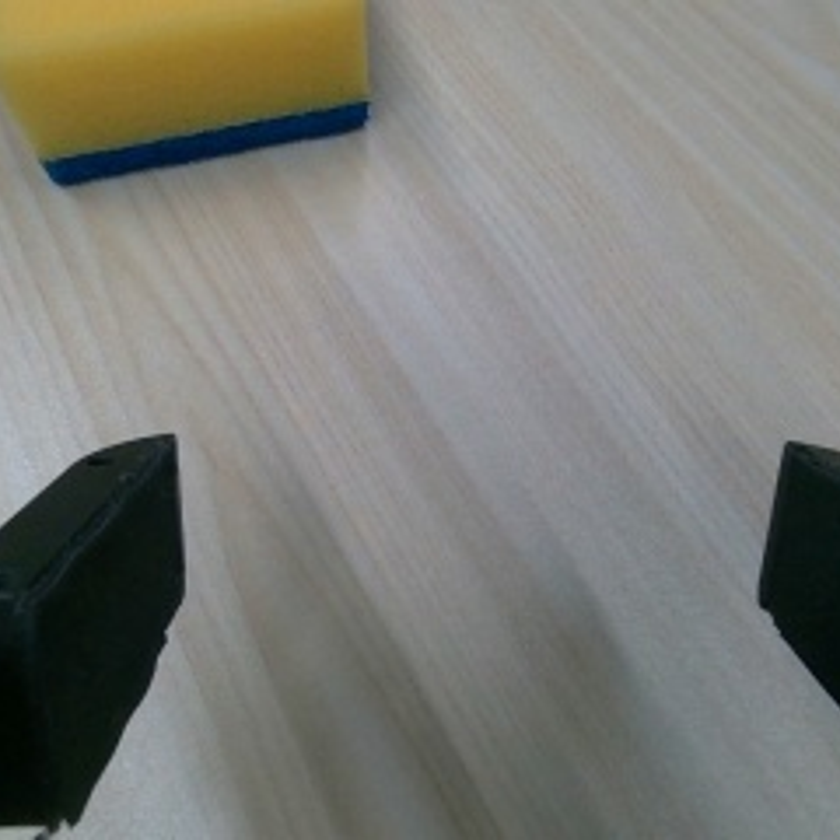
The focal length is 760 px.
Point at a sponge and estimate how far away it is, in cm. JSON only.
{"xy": [145, 82], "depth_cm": 13.9}
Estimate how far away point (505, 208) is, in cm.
16.0
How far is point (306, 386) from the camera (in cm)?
14.5
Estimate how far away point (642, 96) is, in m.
0.171
